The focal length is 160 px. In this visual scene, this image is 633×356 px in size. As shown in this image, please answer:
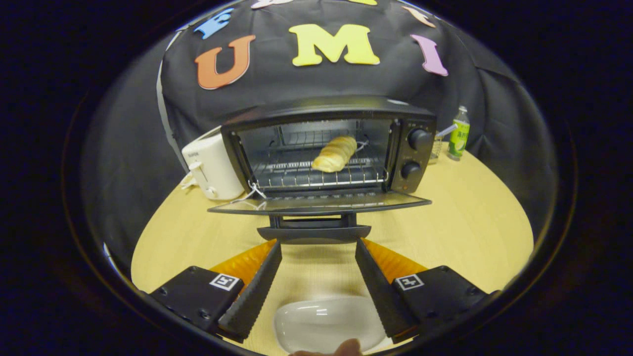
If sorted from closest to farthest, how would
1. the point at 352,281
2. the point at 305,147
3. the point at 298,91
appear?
the point at 352,281
the point at 305,147
the point at 298,91

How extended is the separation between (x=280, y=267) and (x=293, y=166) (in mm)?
228

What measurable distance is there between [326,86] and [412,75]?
1.285ft

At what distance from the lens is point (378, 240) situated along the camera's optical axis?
8.63 inches

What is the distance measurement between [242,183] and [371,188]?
9.14 inches

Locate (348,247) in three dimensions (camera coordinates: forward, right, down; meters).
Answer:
(0.215, 0.041, 0.113)

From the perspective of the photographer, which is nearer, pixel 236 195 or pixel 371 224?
pixel 371 224

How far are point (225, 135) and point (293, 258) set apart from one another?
0.763 feet

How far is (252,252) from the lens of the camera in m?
0.11

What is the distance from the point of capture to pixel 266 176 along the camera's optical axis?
304 millimetres

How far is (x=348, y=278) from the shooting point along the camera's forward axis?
0.17 m

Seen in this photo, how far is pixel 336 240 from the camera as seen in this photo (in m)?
0.14

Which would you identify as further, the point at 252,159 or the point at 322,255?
the point at 252,159

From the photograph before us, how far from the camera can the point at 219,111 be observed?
0.50 m

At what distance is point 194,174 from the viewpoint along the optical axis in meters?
0.26

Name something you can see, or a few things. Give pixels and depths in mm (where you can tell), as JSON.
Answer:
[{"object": "wire rack", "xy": [316, 173]}, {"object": "wooden table", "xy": [465, 222]}, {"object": "small glass holder", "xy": [436, 149]}, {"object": "empty white dish", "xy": [324, 321]}, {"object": "golden bread roll", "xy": [335, 154]}, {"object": "dark handle", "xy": [314, 233], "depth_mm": 142}]

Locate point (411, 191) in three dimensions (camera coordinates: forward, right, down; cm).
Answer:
(27.3, 17.5, 2.2)

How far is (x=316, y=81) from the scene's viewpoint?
478 millimetres
